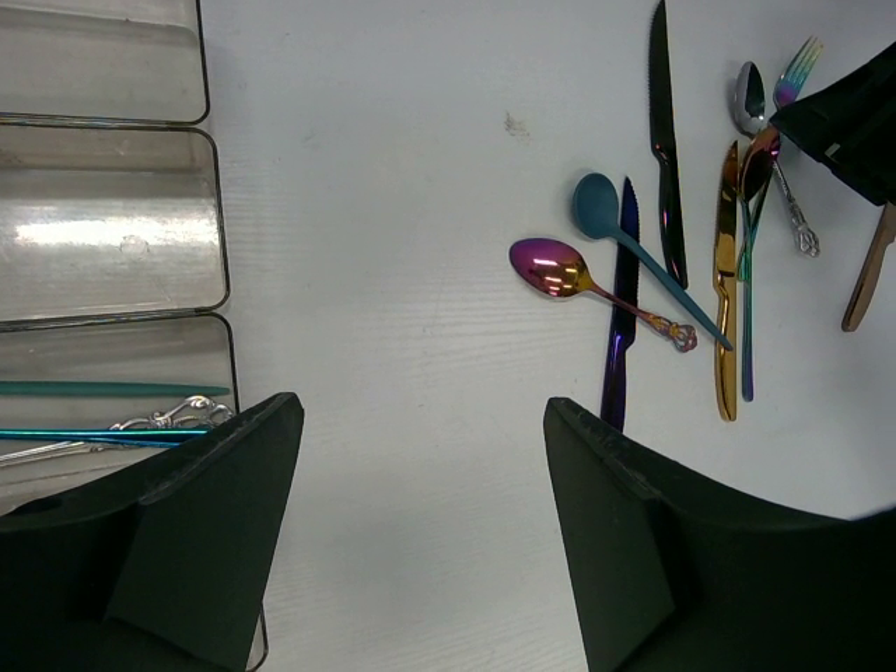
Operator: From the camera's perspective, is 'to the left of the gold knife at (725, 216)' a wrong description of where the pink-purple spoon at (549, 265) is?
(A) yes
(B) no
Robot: B
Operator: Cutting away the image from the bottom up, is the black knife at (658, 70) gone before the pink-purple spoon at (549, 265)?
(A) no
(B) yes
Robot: A
